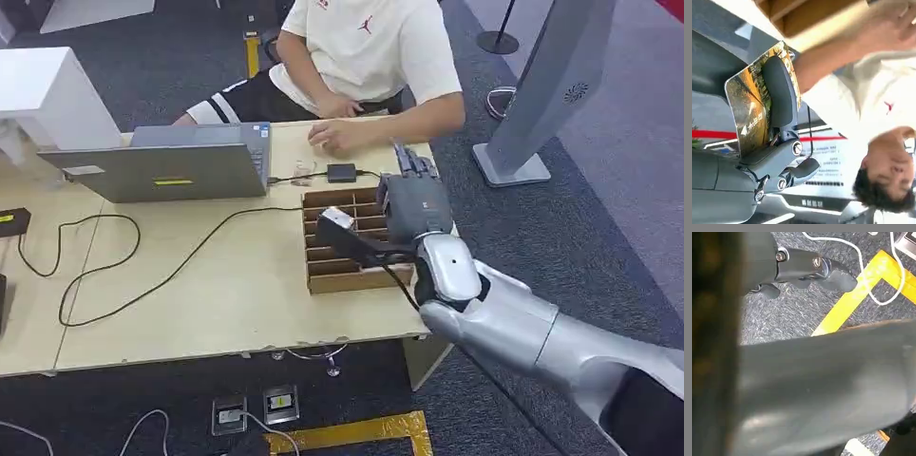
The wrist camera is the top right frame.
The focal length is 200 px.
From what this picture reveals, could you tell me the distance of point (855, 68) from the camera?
0.777m

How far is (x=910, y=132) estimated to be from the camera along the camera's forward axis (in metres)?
0.861

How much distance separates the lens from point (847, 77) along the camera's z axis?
2.548 ft

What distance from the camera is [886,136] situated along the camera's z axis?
805 mm

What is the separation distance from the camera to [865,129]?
2.603ft

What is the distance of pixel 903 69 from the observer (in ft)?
2.547
